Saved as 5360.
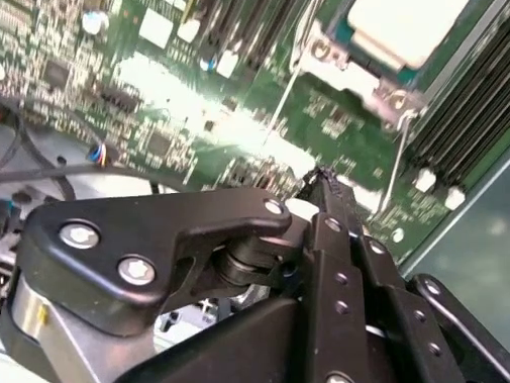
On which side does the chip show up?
left
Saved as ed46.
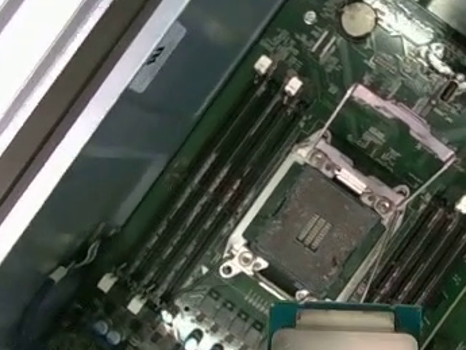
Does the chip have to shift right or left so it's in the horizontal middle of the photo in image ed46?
left
